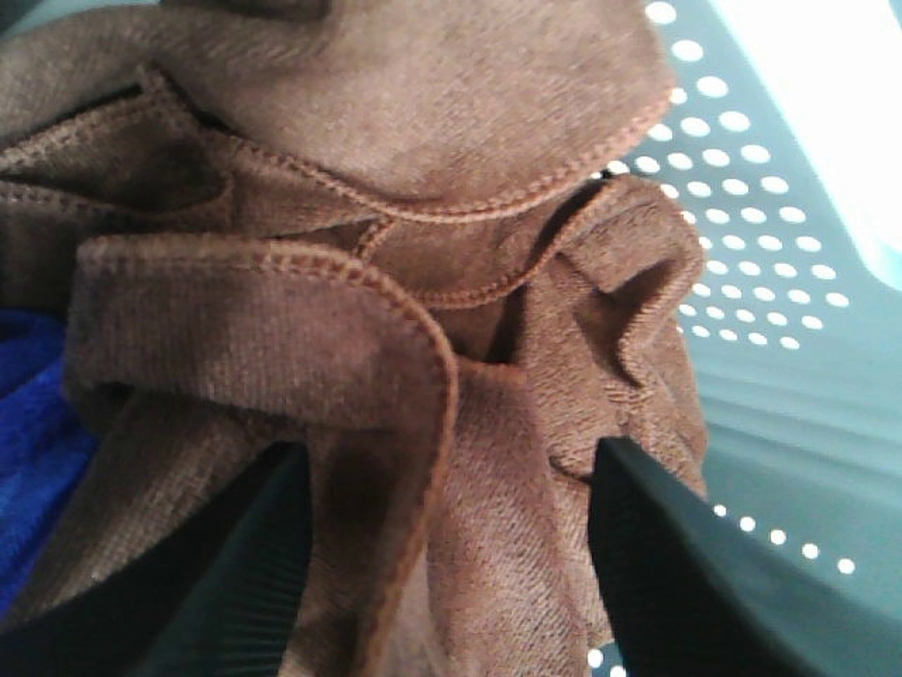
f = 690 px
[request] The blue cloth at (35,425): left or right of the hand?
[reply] Left.
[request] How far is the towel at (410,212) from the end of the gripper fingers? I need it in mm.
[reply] About 58 millimetres.
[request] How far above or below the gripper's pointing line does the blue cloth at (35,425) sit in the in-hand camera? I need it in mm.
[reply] Up 14 millimetres.
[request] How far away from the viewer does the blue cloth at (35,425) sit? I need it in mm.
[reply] About 114 millimetres.
